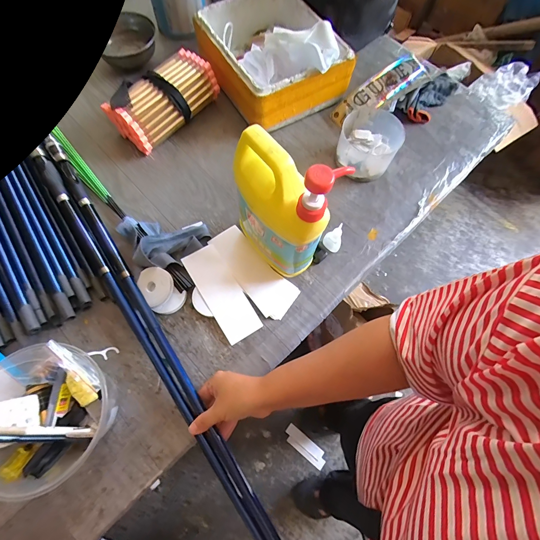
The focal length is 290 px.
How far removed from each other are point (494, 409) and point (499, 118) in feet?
2.536

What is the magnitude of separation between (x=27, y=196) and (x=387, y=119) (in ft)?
2.289

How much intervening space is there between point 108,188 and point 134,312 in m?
0.273

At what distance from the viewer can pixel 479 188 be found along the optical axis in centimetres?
165.7

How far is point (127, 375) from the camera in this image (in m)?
0.457

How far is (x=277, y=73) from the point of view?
0.608m

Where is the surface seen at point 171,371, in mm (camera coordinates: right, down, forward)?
(-145, 150, 432)

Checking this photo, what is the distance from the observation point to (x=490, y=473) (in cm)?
17.5

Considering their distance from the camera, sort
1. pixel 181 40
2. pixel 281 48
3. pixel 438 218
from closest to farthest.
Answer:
pixel 281 48 < pixel 181 40 < pixel 438 218

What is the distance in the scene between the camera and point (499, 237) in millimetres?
1537

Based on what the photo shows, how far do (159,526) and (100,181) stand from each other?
1.180 m

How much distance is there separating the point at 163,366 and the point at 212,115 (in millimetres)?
530

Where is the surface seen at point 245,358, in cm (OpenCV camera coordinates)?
(-3.9, 14.1, 46.7)

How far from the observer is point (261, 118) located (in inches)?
23.13

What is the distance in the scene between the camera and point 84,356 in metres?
0.387

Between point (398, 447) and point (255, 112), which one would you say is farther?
point (255, 112)

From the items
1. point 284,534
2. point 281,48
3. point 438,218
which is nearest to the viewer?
point 281,48

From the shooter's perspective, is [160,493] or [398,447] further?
[160,493]

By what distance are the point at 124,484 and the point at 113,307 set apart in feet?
0.837

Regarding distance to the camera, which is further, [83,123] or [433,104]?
[433,104]

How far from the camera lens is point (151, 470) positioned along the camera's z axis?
410 mm

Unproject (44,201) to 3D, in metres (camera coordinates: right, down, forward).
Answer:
(-0.418, -0.126, 0.545)

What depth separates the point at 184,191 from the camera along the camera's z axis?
1.893 ft
